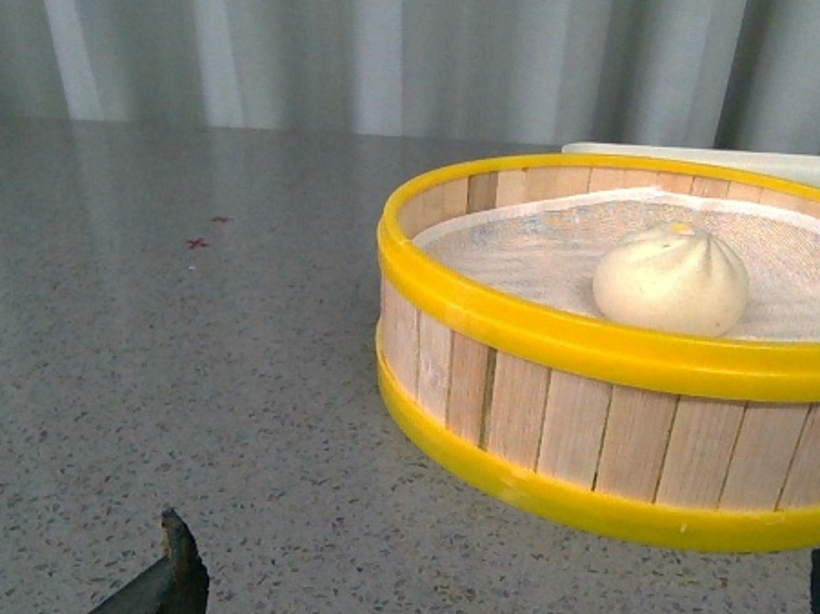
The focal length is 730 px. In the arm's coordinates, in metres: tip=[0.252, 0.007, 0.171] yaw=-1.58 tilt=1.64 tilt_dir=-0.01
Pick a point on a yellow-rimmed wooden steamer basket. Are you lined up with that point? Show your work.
Yellow-rimmed wooden steamer basket: pixel (657, 435)
Going straight down, the gripper lands: below the image
Gap right in the image ≈ 0.052 m
Gap up in the image ≈ 0.094 m
Image right, in the arm's axes = (cos(yaw), sin(yaw)) = (cos(-1.58), sin(-1.58)) = (-0.009, -1.000)
Image up, in the arm's axes = (-sin(yaw), cos(yaw)) = (1.000, -0.009)
Move = gap right * image right + gap up * image up = 0.052 * (-0.009, -1.000) + 0.094 * (1.000, -0.009) = (0.094, -0.053) m
Goal = tip + move = (0.252, 0.007) + (0.094, -0.053) = (0.346, -0.046) m
Length of the move = sqrt(0.094^2 + (-0.053)^2) = 0.108 m
Lined up (within 0.02 m)? 0.108 >= 0.02, so no
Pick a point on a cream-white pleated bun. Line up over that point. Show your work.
Cream-white pleated bun: pixel (673, 277)
Going straight down, the gripper lands: below the image
Gap right in the image ≈ 0.077 m
Gap up in the image ≈ 0.176 m
Image right, in the arm's axes = (cos(yaw), sin(yaw)) = (cos(-1.58), sin(-1.58)) = (-0.009, -1.000)
Image up, in the arm's axes = (-sin(yaw), cos(yaw)) = (1.000, -0.009)
Move = gap right * image right + gap up * image up = 0.077 * (-0.009, -1.000) + 0.176 * (1.000, -0.009) = (0.175, -0.079) m
Goal = tip + move = (0.252, 0.007) + (0.175, -0.079) = (0.427, -0.072) m
Length of the move = sqrt(0.175^2 + (-0.079)^2) = 0.192 m
Lined up already (within 0.02 m)? 0.192 >= 0.02, so no
